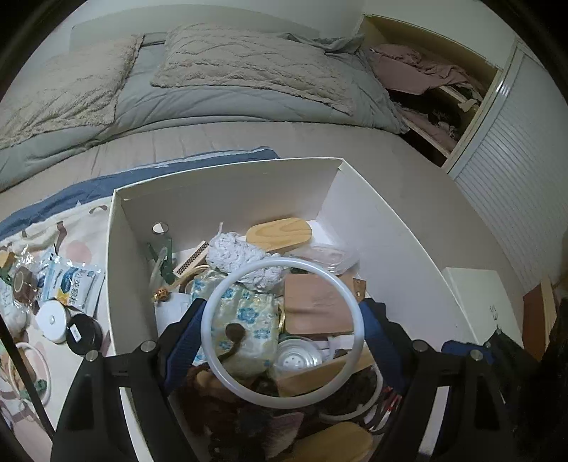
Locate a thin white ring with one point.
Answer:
(209, 302)

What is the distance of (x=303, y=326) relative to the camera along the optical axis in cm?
19.4

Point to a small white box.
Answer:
(476, 295)

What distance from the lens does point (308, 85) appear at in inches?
22.47

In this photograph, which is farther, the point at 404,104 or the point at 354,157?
the point at 404,104

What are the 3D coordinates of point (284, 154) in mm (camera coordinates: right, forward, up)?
(6, 472, 205)

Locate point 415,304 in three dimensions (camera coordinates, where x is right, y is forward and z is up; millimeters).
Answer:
(150, 205, -68)

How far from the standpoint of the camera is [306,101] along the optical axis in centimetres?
59.2

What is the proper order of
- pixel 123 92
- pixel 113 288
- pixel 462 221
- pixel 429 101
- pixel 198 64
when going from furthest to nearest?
pixel 429 101, pixel 462 221, pixel 198 64, pixel 123 92, pixel 113 288

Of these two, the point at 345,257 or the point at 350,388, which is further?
the point at 345,257

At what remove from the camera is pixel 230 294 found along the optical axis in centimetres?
20.5

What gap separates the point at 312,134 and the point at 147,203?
0.543m

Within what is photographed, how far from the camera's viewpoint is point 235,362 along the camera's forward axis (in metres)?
0.146

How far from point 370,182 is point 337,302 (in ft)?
1.269

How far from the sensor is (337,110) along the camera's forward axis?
2.149 feet

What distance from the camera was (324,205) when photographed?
31.5 centimetres

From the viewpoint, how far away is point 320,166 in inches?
9.91

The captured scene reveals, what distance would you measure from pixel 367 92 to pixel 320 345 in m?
0.998
